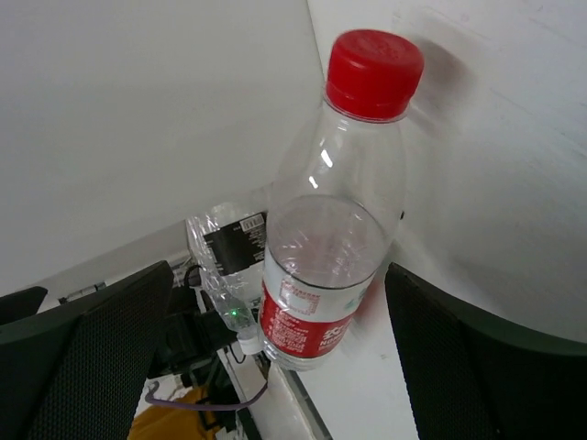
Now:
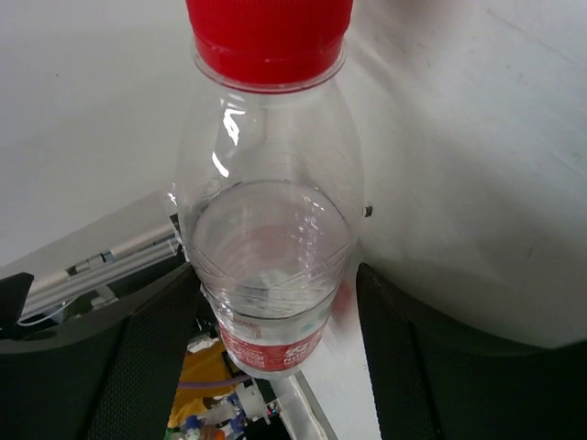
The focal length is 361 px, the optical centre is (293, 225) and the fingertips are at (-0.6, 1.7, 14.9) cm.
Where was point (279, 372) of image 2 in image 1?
[311, 360]
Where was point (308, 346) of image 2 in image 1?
[341, 331]
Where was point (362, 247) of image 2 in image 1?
[394, 248]
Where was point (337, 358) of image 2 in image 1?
[353, 360]
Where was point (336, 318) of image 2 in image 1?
[356, 318]
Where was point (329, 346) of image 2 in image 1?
[345, 349]
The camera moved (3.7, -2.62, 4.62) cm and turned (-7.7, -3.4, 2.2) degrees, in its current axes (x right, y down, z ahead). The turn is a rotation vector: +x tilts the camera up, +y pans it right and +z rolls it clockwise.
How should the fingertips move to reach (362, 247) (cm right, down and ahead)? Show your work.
In image 1: (394, 248)
Lens distortion: small
Without the rotation = (394, 248) rotated by (7.7, 3.4, -2.2) degrees = (418, 195)
Shift in x = 418 - 362 = 56 px
Pixels from centre = 418 - 293 = 125 px
Depth = (focal length · move right - pixels from centre · move ahead) / shift = (361 · 3.7 - 125 · 4.62) / 56 = (1335.7 - 577.5) / 56 = 758.2 / 56 = 13.5 cm
Right of the camera = (x - centre x) · depth / focal length = (362 - 293) · 13.5 / 361 = 2.6 cm
Down from the camera = (y - centre y) · depth / focal length = (247 - 225) · 13.5 / 361 = 0.8 cm
Offset = (right, down, depth) - fingertips = (2.6, 0.8, 13.5) - (-0.6, 1.7, 14.9) = (3.2, -0.9, -1.4) cm
Between the fingers? maybe
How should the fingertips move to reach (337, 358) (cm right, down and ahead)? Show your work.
In image 1: (353, 360)
Lens distortion: small
Without the rotation = (353, 360) rotated by (7.7, 3.4, -2.2) degrees = (377, 306)
Shift in y = 306 - 358 = -52 px
Pixels from centre = 306 - 225 = 81 px
Depth = (focal length · move down - pixels from centre · move ahead) / shift = (361 · (-2.62) - 81 · 4.62) / (-52) = (-945.82 - 374.22) / (-52) = -1320.04 / (-52) = 25.4 cm
Right of the camera = (x - centre x) · depth / focal length = (337 - 293) · 25.4 / 361 = 3.1 cm
Down from the camera = (y - centre y) · depth / focal length = (358 - 225) · 25.4 / 361 = 9.4 cm
Offset = (right, down, depth) - fingertips = (3.1, 9.4, 25.4) - (-0.6, 1.7, 14.9) = (3.7, 7.7, 10.5) cm
Between the fingers? no
